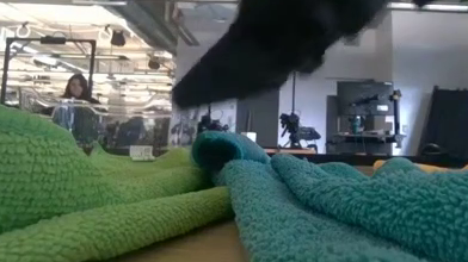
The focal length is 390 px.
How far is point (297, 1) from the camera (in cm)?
21.5
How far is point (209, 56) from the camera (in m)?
0.225
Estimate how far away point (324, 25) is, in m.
0.222
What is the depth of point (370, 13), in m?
0.185
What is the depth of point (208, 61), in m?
0.225
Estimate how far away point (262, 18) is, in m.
0.228
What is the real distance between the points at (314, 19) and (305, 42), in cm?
1.5
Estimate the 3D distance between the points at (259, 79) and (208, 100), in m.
0.051
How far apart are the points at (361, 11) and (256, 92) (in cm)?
12.2
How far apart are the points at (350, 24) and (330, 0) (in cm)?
1.4
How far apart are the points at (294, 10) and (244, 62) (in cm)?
4.2
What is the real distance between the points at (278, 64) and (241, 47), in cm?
2.5
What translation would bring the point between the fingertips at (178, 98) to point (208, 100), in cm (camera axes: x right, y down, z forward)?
1.5, 0.1, 2.0
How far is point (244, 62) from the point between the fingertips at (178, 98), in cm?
4.9
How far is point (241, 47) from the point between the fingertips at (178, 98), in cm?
5.2
